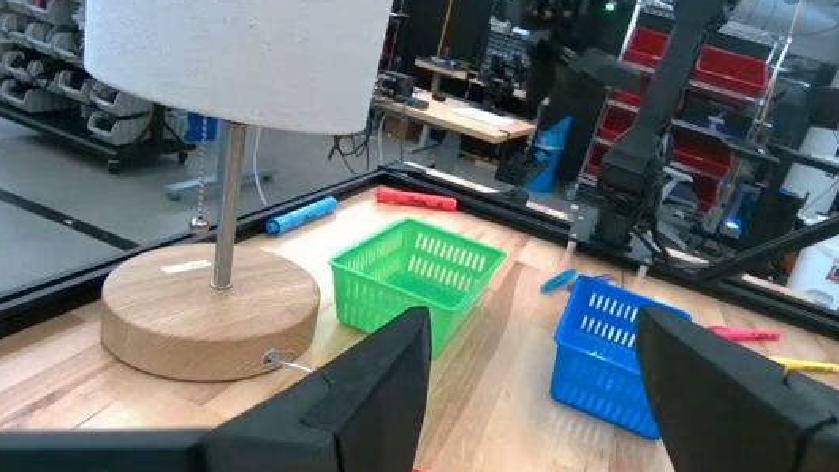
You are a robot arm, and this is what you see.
**Question:** How far does the TCP still need to travel forward to reach the level of the white lamp shade seen at (x=236, y=35) in centimetres?
**Answer:** Roughly 18.5 cm.

**Question:** distance left right from fingers to the white lamp shade seen at (x=236, y=35) in centimetres?
**Answer:** Left by 14.2 cm.

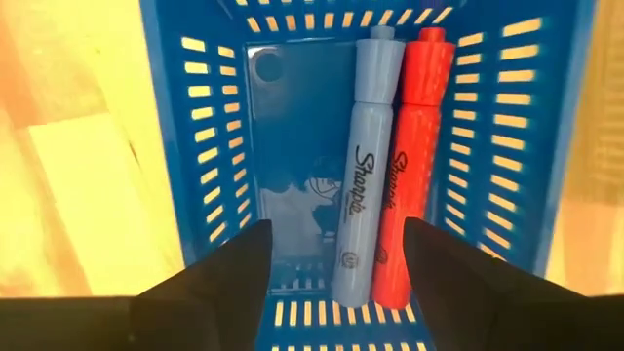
**Question:** How far does the TCP still need to travel forward to reach the level of the light-blue plastic marker seen at (x=380, y=50) in centimetres?
**Answer:** Roughly 3.1 cm.

**Question:** distance left right from fingers to the blue basket seen at (x=252, y=58) in centimetres?
**Answer:** Left by 3.5 cm.

